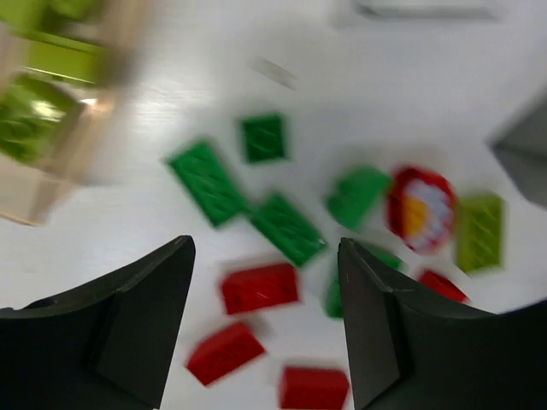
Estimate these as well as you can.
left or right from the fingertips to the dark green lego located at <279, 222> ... right
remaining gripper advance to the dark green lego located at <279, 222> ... 7.3 cm
